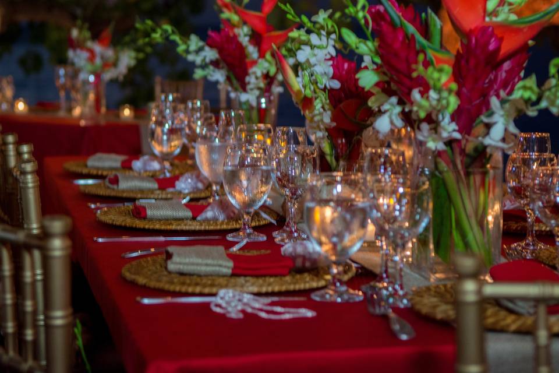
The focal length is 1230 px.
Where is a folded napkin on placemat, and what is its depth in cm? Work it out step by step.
Pixel: (223, 262)
Endpoints: (165, 257), (292, 267)
Apparent size = √((292 - 165)² + (267 - 257)²) = 127 px
Physical size ≈ 17.8 cm
Depth = focal length × physical size / apparent size = 1230 × 17.8 / 127 = 172.4 cm
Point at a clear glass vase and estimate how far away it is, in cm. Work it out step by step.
Pixel: (468, 210)
Endpoints: (450, 266), (485, 154)
Apparent size = √((485 - 450)² + (266 - 154)²) = 117 px
Physical size ≈ 16.9 cm
Depth = focal length × physical size / apparent size = 1230 × 16.9 / 117 = 177.7 cm
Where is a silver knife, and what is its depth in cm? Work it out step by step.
Pixel: (201, 299)
Endpoints: (135, 299), (305, 298)
Apparent size = √((305 - 135)² + (299 - 298)²) = 170 px
Physical size ≈ 22.6 cm
Depth = focal length × physical size / apparent size = 1230 × 22.6 / 170 = 163.5 cm
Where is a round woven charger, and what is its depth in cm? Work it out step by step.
Pixel: (216, 283)
Endpoints: (123, 276), (349, 278)
Apparent size = √((349 - 123)² + (278 - 276)²) = 226 px
Physical size ≈ 31.1 cm
Depth = focal length × physical size / apparent size = 1230 × 31.1 / 226 = 169.3 cm
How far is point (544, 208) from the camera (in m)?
1.769
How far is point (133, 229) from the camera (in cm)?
213.8
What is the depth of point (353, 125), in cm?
209.2
